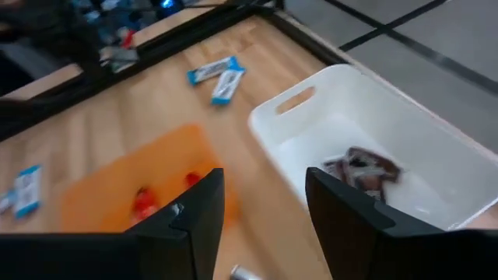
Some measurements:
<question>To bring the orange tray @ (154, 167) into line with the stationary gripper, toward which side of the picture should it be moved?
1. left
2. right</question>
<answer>2</answer>
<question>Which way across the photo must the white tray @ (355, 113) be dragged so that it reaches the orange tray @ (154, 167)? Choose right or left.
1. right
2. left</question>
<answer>2</answer>
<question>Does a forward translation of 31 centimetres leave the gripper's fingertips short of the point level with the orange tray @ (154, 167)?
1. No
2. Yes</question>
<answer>1</answer>
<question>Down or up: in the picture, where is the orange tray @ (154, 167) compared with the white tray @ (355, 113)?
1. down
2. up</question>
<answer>1</answer>
